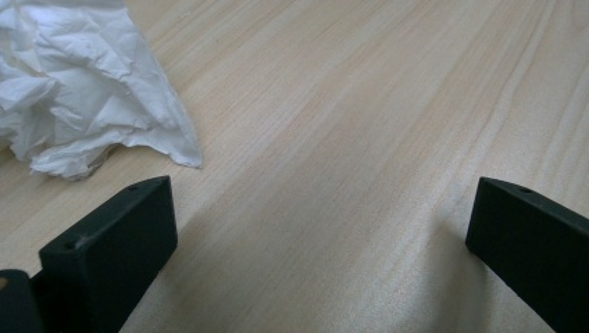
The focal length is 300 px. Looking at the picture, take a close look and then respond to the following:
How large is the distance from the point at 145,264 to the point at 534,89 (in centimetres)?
16.0

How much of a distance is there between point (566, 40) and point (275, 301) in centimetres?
17.4

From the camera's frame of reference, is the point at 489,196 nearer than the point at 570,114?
Yes

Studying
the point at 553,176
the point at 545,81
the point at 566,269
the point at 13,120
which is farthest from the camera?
the point at 545,81

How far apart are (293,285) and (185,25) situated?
0.128m

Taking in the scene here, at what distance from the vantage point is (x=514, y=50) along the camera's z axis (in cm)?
13.9

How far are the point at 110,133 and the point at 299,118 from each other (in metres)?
0.067

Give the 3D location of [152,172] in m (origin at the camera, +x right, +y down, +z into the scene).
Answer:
(-0.052, 0.002, 0.109)

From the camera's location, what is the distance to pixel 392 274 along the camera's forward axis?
3.73 inches

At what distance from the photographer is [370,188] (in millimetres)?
108

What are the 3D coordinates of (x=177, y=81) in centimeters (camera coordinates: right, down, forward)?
(-5.0, -3.7, 12.9)

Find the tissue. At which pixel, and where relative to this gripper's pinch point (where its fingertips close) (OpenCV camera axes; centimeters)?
[82, 89], offset (-7.3, -3.0, -2.4)

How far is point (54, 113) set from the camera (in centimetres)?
8.7

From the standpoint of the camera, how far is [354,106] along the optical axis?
124 millimetres

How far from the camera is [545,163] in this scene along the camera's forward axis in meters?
0.113

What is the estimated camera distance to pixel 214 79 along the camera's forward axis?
0.425ft

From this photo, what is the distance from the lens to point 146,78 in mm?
96

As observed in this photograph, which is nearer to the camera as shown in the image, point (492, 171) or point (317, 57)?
point (492, 171)
